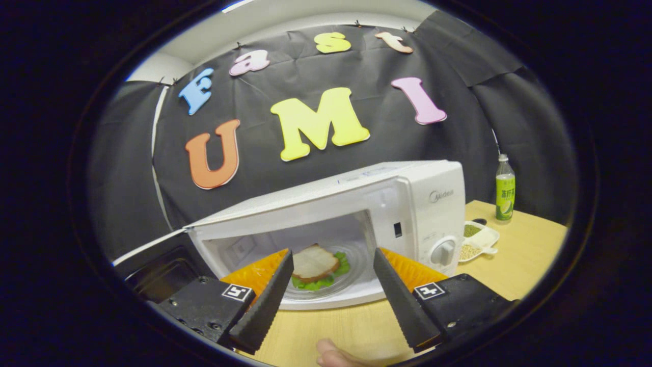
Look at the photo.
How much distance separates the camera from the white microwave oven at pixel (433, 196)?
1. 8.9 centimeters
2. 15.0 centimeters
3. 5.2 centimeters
2
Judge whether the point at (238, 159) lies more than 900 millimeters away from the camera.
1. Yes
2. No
2
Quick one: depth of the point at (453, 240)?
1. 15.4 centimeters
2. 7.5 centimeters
1
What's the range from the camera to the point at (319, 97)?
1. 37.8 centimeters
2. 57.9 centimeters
2
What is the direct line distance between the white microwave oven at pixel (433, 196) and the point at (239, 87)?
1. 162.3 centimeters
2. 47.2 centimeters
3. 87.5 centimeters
3
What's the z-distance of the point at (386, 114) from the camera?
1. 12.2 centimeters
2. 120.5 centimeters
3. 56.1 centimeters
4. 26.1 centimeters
3
